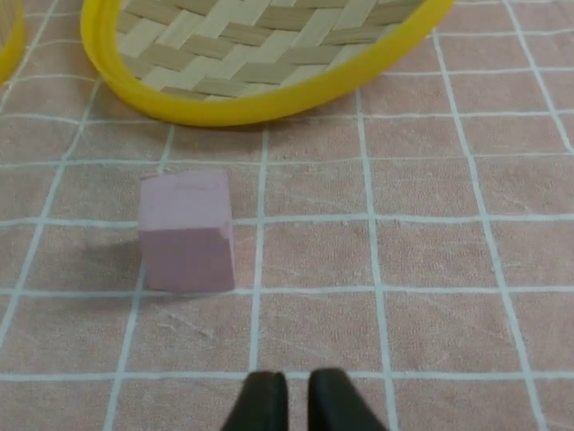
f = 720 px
The surface at (275, 118) — depth in centimetres? Reply in plain English.
Depth: 37.2 centimeters.

Is the camera closer to the surface at (481, 266) than to the surface at (213, 390)? Write 1 for yes and 0 for no.
0

How far is the surface at (227, 52) from where the picture was taken in centimetres? Reply in plain English.
Approximately 40.0 centimeters.

What's the z-distance of the surface at (554, 275) from the camera in centimetres? Reply in plain English.
It's 28.6 centimeters away.

What's the distance to the surface at (122, 326) from the camera position in centimetres? Reply in plain English.
Looks like 27.3 centimeters.

